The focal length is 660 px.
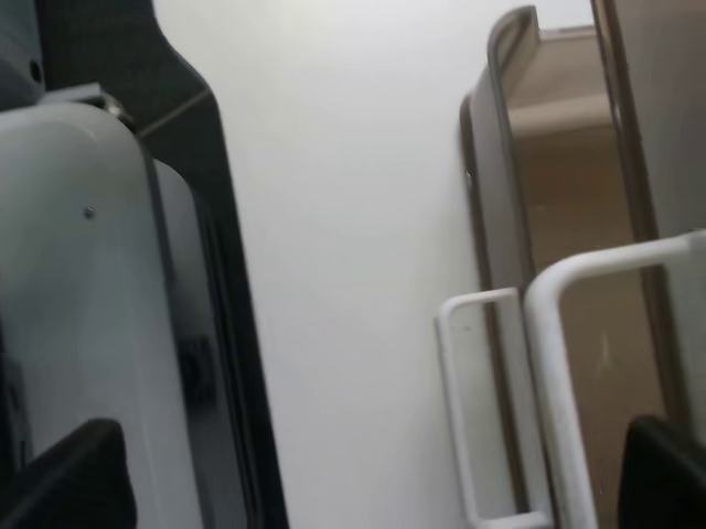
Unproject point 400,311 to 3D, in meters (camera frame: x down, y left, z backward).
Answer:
(0.020, -0.024, -0.311)

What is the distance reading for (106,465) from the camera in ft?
0.361

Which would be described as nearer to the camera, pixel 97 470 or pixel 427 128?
pixel 97 470

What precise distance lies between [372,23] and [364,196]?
0.269 ft

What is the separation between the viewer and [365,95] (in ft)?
1.025

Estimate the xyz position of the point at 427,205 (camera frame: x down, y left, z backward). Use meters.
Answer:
(-0.030, -0.036, -0.310)

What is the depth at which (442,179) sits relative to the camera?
31.1 centimetres

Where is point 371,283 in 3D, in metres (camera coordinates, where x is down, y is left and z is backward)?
(0.007, -0.010, -0.312)

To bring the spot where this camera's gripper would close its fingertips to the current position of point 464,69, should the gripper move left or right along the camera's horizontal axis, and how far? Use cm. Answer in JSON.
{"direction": "right", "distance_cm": 4.9}

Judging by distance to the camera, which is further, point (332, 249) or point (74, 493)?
point (332, 249)

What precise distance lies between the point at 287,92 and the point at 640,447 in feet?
0.819

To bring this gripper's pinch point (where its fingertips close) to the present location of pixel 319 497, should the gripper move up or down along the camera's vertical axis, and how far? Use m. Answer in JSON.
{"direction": "down", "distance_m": 0.075}

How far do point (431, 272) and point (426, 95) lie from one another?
0.273 feet

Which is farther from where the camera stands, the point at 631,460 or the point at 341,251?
the point at 341,251

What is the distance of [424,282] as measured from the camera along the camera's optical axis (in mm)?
311

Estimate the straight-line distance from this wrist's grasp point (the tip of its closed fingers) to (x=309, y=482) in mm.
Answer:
205

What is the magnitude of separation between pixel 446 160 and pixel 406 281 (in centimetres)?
6.0

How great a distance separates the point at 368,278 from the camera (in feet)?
1.024

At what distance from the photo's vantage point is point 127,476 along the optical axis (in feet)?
0.393

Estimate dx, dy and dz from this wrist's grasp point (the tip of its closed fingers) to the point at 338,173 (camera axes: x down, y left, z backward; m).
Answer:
(-0.075, 0.011, -0.192)

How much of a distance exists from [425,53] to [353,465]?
196 millimetres

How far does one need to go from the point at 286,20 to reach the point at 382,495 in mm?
228

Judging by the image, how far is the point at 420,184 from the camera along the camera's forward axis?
31.0 centimetres

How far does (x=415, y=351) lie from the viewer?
31.1 centimetres

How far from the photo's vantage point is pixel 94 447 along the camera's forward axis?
0.106m
